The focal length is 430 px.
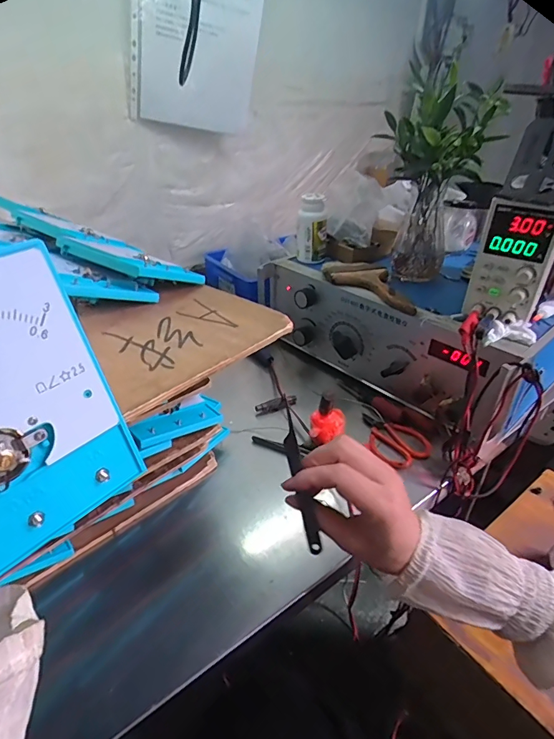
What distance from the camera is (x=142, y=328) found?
364 millimetres

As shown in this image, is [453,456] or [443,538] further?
[453,456]

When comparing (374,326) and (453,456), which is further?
(374,326)

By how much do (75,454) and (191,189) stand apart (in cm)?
83.6

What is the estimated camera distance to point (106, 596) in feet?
1.535

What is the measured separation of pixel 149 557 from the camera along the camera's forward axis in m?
0.500

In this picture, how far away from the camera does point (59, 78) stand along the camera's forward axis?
0.683m

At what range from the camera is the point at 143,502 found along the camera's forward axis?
49.0 centimetres

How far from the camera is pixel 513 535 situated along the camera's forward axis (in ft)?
1.972

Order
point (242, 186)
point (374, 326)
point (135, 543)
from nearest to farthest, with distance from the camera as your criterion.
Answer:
point (135, 543) → point (374, 326) → point (242, 186)

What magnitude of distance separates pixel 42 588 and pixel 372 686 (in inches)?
25.93

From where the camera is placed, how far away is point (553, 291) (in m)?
0.627

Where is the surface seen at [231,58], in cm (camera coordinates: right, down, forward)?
(-8.2, -56.5, 77.7)

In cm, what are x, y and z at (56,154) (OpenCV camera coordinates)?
(-37.5, -36.5, 72.7)

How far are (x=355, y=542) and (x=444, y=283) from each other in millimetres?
493

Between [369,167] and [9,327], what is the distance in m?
1.143

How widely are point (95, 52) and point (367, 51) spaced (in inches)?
27.91

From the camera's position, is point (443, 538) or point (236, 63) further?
point (236, 63)

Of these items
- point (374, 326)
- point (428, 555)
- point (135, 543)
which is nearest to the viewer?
point (428, 555)

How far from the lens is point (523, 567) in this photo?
351 millimetres

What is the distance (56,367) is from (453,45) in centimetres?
119.4

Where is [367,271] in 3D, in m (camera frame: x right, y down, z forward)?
(0.139, -0.151, 0.659)

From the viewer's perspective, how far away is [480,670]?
1.539 ft
